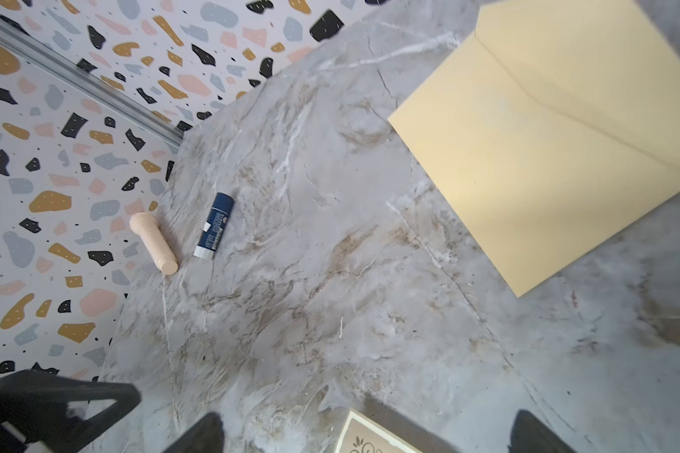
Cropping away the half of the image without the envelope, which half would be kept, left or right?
Right
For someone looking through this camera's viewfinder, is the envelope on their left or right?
Right
